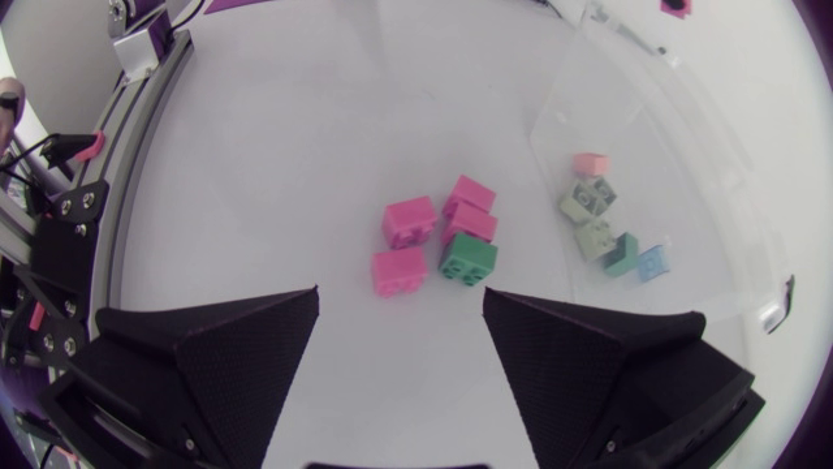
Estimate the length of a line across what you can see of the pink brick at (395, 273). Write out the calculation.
True span ≈ 3.4 cm
Opposite edges: (372, 277), (426, 268)
Apparent span = √((426 - 372)² + (277 - 268)²) = 55 px
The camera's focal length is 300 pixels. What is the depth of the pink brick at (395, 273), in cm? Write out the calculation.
Distance = focal length × true span / apparent span = 300 × 3.4 / 55 = 18.5 cm
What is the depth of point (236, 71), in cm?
28.9
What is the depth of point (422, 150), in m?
0.267
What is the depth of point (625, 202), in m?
0.289
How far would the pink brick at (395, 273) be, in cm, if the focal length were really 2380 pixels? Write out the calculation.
Distance = focal length × true span / apparent span = 2380 × 3.4 / 55 = 147.1 cm
